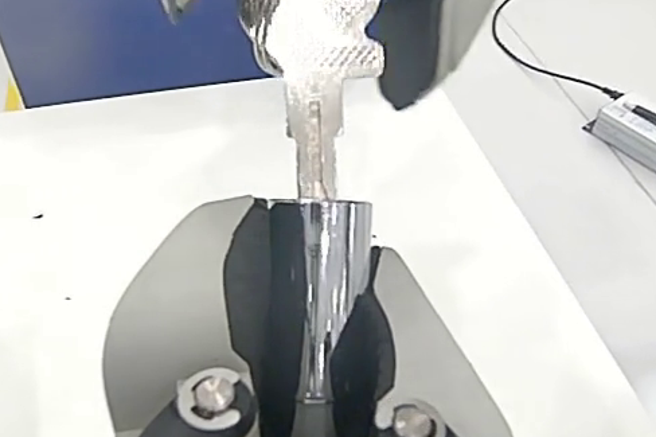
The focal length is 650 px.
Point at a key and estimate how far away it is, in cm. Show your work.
Pixel: (307, 15)
Edge pixels: (258, 60), (382, 57)
Apparent size = sqrt((382 - 258)**2 + (60 - 57)**2) = 124 px
Real size ~ 2.2 cm
Depth = focal length * real size / apparent size = 650 * 2.2 / 124 = 11.5 cm
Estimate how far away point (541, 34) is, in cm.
184.3
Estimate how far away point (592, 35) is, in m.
1.847
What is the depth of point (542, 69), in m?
1.722
